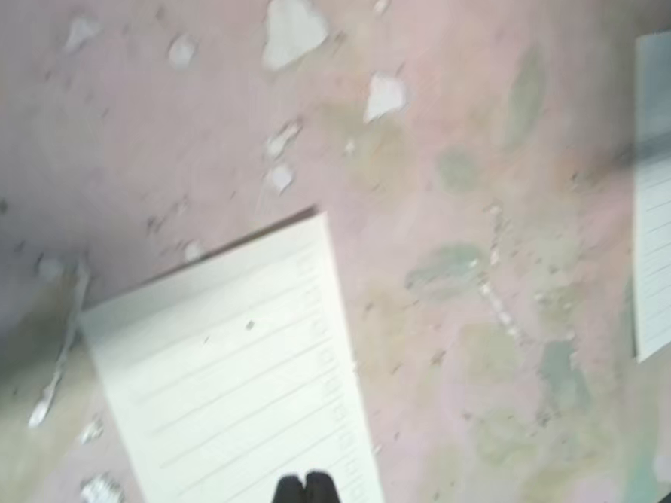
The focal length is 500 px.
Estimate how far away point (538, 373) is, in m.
0.205
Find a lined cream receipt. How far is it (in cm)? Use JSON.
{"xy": [223, 351], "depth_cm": 13.9}
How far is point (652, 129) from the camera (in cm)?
22.0
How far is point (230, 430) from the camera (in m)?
0.144
